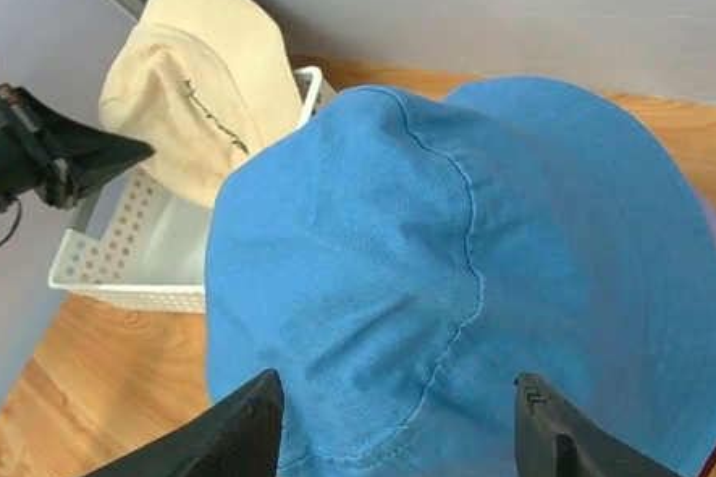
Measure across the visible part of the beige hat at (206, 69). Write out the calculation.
Actual span ≈ 17.6 cm
Endpoints: (134, 137), (266, 15)
Span in the image = √((266 - 134)² + (137 - 15)²) = 180 px
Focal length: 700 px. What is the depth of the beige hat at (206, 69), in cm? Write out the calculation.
Distance from the camera = focal length × actual span / span in the image = 700 × 17.6 / 180 = 68.4 cm
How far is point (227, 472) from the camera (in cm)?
10.6
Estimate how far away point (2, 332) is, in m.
0.80
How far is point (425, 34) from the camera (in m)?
0.59
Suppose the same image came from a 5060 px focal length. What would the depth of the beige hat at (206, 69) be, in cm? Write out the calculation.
Distance from the camera = focal length × actual span / span in the image = 5060 × 17.6 / 180 = 494.8 cm
